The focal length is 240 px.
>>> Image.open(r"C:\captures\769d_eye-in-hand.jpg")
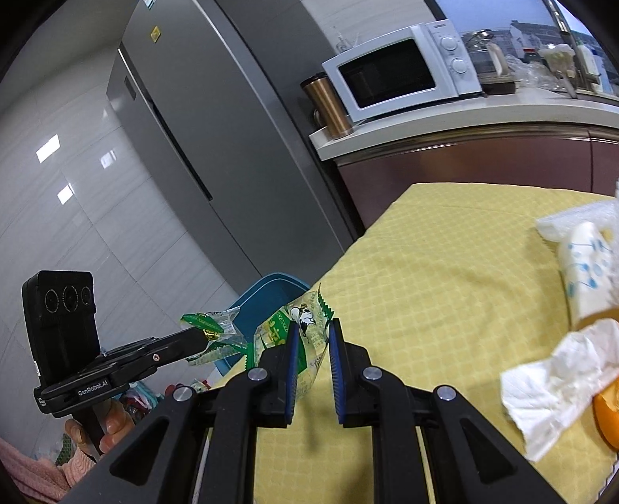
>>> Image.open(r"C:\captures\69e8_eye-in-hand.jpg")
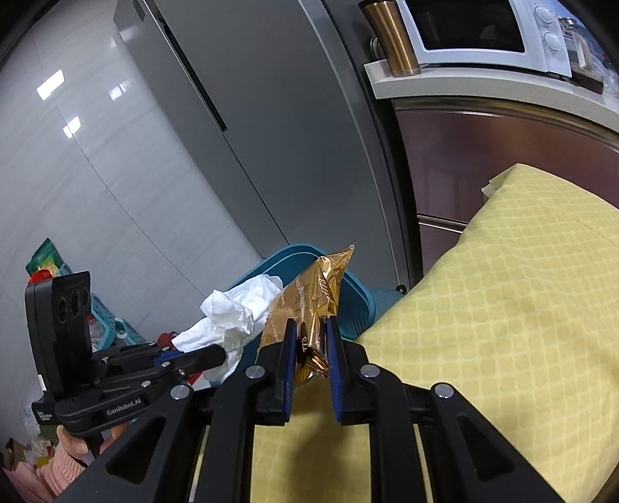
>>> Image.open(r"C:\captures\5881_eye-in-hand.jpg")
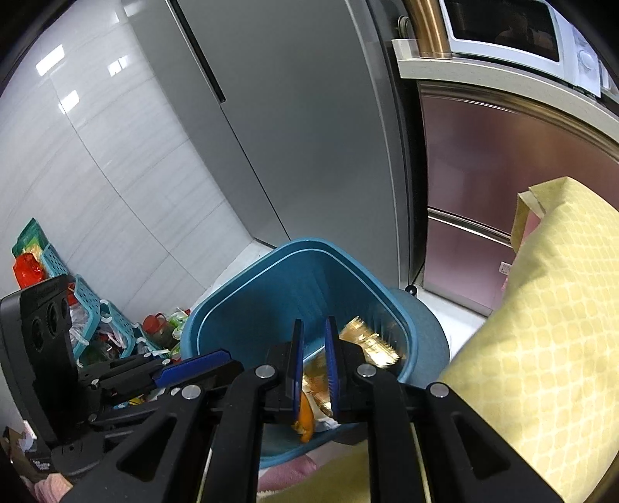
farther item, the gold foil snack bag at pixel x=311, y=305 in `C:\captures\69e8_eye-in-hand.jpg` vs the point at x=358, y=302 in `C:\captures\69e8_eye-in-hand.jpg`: point at x=358, y=302 in `C:\captures\69e8_eye-in-hand.jpg`
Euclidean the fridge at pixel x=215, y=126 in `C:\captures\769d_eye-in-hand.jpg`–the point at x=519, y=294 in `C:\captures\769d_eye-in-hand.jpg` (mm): 810
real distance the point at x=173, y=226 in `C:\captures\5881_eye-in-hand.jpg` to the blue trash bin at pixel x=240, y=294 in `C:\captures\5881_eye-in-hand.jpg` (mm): 969
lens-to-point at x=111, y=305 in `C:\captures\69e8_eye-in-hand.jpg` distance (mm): 885
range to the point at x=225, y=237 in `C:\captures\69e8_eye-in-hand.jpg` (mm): 1299
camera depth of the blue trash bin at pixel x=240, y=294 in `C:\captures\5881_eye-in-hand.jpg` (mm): 269
